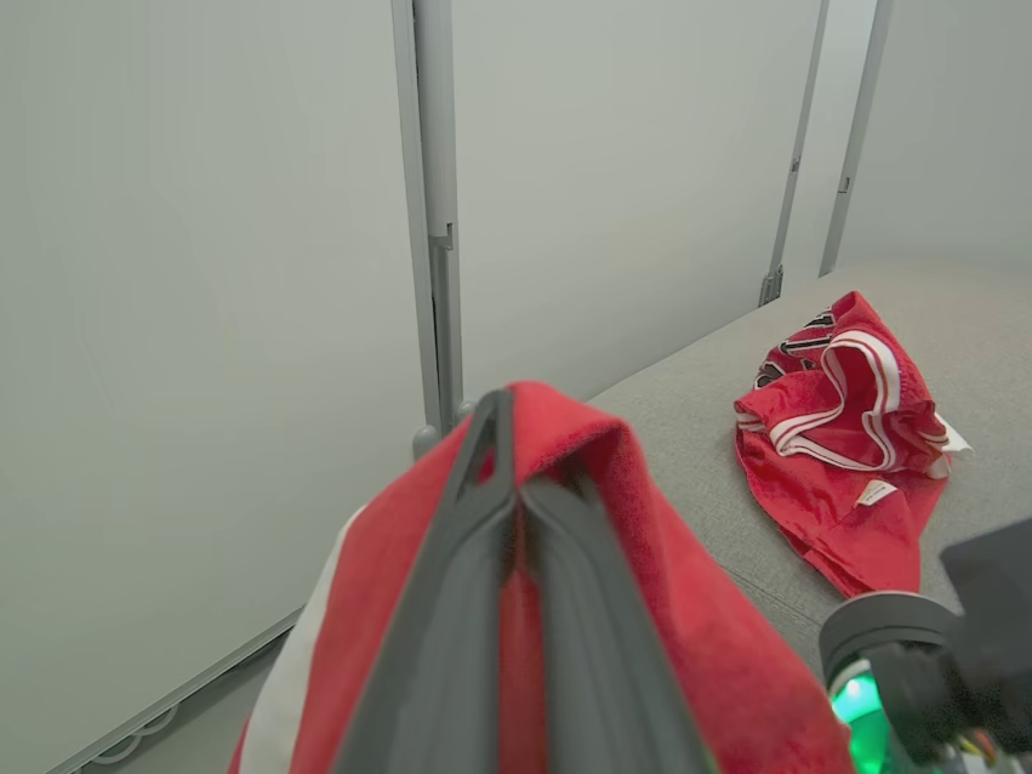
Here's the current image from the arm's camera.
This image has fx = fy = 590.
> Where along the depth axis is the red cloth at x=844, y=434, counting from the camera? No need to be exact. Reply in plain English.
Estimated at 0.47 m.
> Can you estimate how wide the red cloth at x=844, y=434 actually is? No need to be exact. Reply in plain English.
Just about 0.14 m.
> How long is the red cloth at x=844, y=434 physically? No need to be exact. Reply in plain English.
I make the red cloth at x=844, y=434 about 0.21 m.
